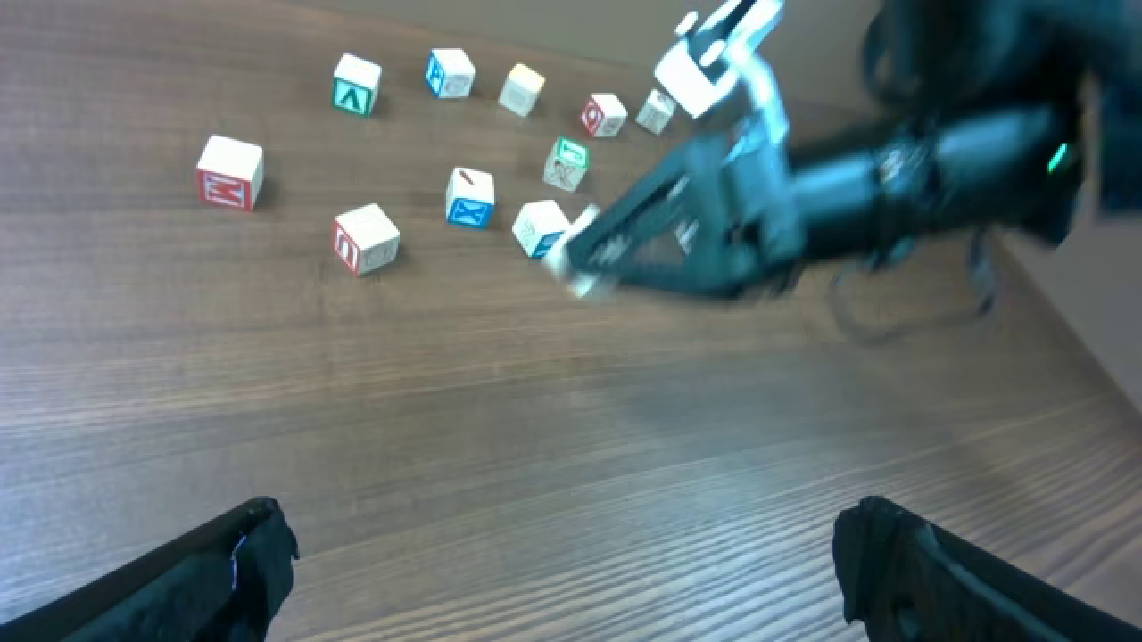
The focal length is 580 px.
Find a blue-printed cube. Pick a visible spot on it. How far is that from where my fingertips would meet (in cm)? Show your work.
Where the fingertips would meet: pixel (565, 527), depth: about 9.5 cm
Blue-printed cube: pixel (470, 202), depth: about 42.5 cm
Forward = object depth - fingertip depth = 42.5 - 9.5 = 33.0 cm
Right of the fingertips: about -7.4 cm
Down from the fingertips: about -12.2 cm
Total distance = sqrt(forward^2 + right^2 + down^2) = sqrt(33.0^2 + (-7.4)^2 + (-12.2)^2) = 36.0 cm
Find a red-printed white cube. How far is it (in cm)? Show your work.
Location: (604, 113)
Edge pixels: (582, 115), (627, 115)
Apparent size = 627 - 582 = 45 px
Real size: about 4.4 cm
Distance from the camera = focal length * real size / apparent size = 580 * 4.4 / 45 = 56.7 cm
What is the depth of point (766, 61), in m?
0.745
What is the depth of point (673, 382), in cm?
44.5
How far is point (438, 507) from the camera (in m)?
0.325
